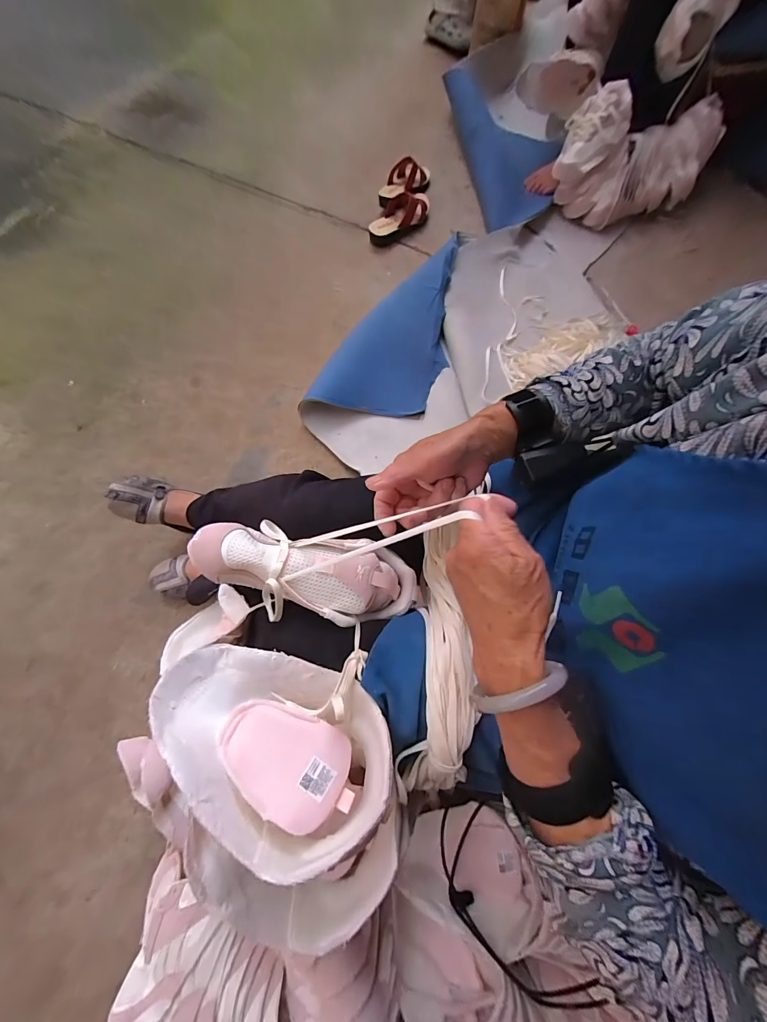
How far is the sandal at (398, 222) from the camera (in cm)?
111.2
